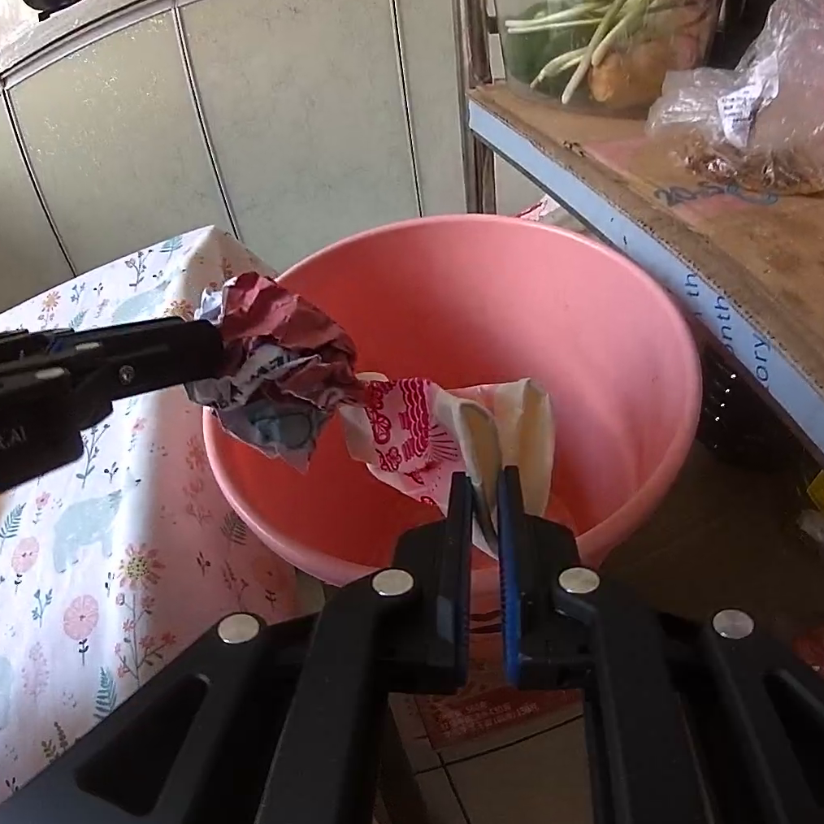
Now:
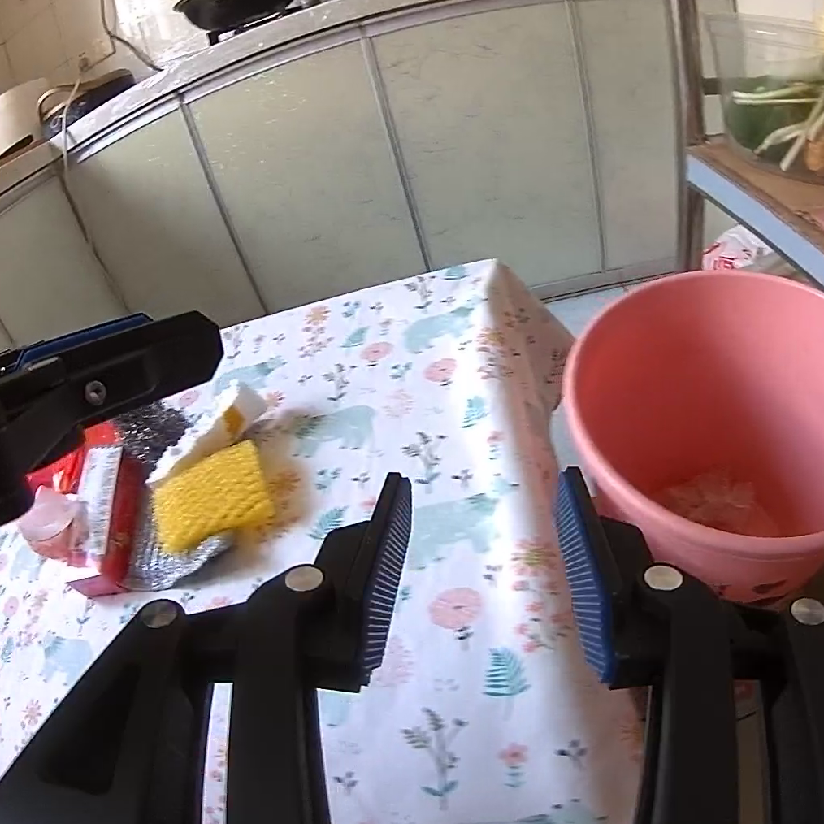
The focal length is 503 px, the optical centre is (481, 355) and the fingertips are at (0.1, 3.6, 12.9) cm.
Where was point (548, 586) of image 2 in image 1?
[143, 602]
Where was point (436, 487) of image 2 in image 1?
[89, 481]
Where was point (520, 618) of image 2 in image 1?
[118, 636]
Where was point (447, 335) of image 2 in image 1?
[144, 313]
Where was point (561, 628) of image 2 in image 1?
[148, 654]
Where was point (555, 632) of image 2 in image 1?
[141, 658]
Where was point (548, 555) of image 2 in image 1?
[151, 565]
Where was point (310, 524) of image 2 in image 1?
[0, 523]
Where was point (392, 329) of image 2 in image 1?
[105, 310]
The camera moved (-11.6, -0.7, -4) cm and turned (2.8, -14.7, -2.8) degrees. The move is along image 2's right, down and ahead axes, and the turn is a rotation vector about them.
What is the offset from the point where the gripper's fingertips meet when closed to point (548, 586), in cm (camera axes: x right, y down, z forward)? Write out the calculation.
Match in image 1: (143, 602)
Lens distortion: too large to triangulate
Estimated depth ≈ 19.5 cm
Right of the camera ≈ 2.8 cm
Down from the camera ≈ 9.7 cm
Offset = (right, down, depth) − fingertips = (2.8, 9.7, 19.5) − (0.1, 3.6, 12.9) = (2.7, 6.1, 6.6) cm
Between the fingers? no
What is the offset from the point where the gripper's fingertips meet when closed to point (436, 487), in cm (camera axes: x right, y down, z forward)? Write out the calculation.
Match in image 1: (89, 481)
Lens distortion: too large to triangulate
Estimated depth ≈ 26.0 cm
Right of the camera ≈ -2.4 cm
Down from the camera ≈ 7.0 cm
Offset = (right, down, depth) − fingertips = (-2.4, 7.0, 26.0) − (0.1, 3.6, 12.9) = (-2.5, 3.4, 13.1) cm
Between the fingers? no
